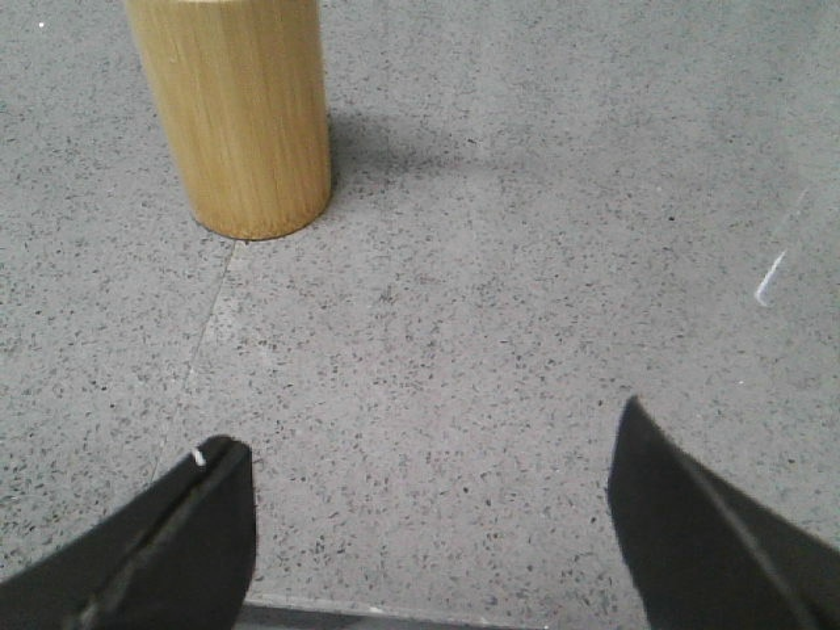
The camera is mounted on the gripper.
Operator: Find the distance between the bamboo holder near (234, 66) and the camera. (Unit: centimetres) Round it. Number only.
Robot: 27
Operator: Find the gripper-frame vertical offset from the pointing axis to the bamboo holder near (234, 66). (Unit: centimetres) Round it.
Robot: 7 up
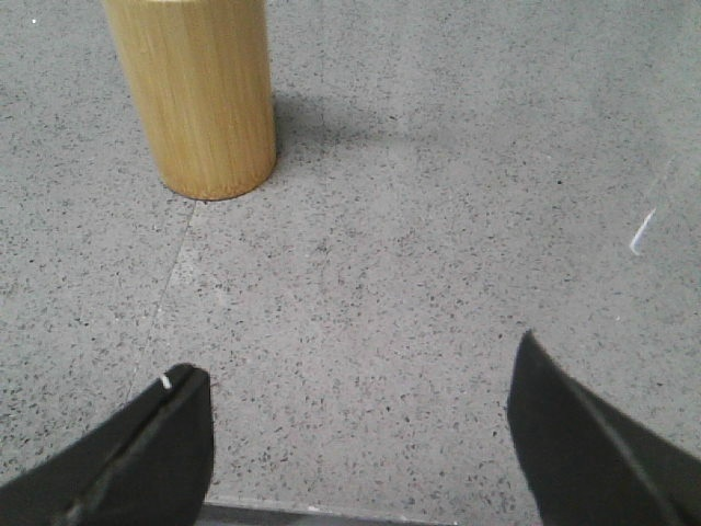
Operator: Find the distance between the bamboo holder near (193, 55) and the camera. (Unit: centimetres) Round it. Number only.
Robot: 27
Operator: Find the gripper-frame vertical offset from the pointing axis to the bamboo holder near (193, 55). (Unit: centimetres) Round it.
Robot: 7 up
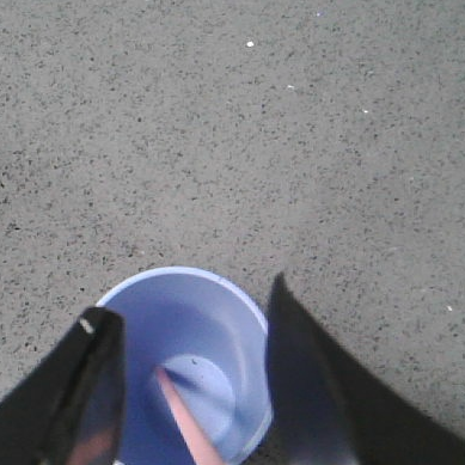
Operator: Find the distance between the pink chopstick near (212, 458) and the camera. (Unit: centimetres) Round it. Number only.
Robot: 15
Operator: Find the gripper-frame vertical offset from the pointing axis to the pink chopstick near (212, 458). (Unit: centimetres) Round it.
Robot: 5 down
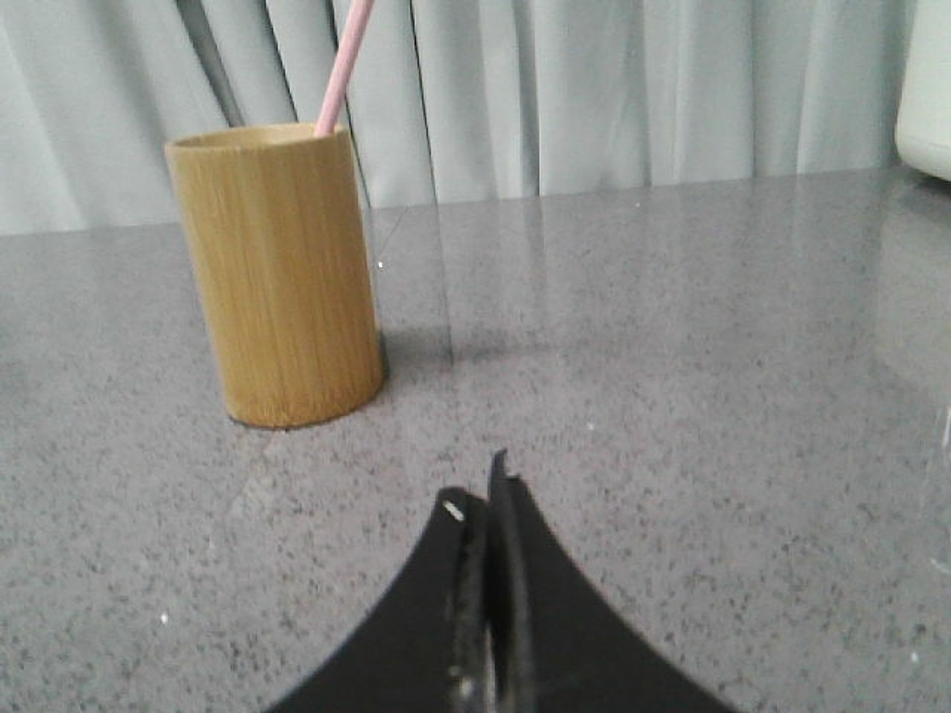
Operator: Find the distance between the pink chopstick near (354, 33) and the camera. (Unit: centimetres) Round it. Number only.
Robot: 31
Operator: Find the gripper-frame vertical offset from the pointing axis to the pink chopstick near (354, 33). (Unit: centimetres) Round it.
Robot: 8 up
